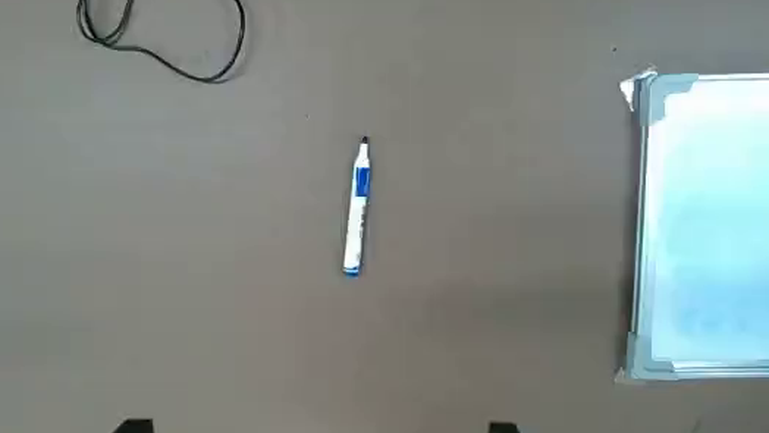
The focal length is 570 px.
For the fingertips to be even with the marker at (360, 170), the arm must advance 411mm.
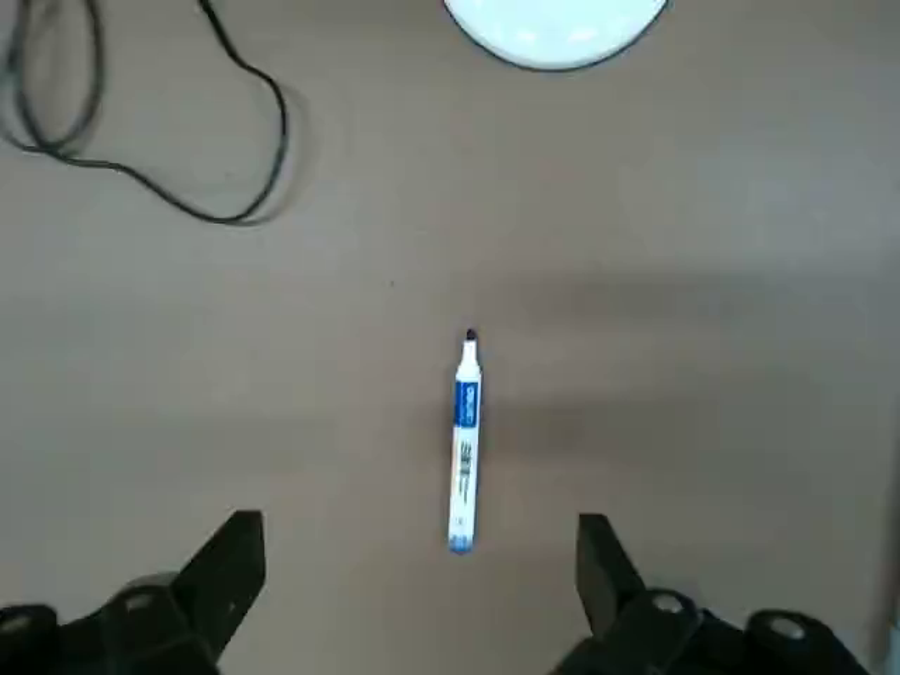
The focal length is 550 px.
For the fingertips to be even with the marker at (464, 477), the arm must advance 168mm.
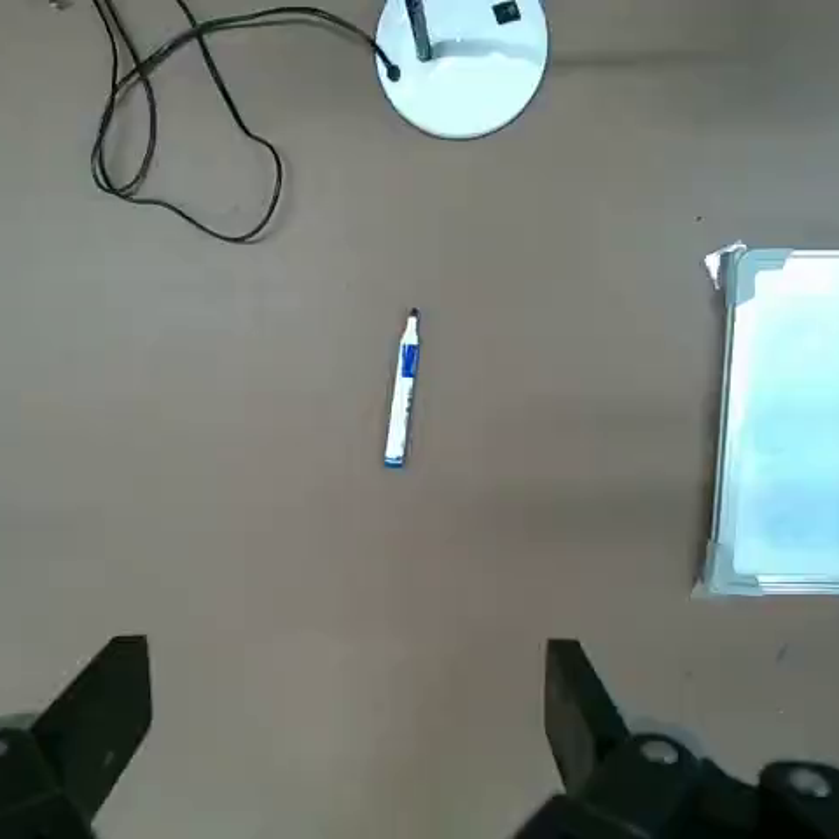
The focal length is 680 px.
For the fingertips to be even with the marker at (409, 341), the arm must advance 439mm.
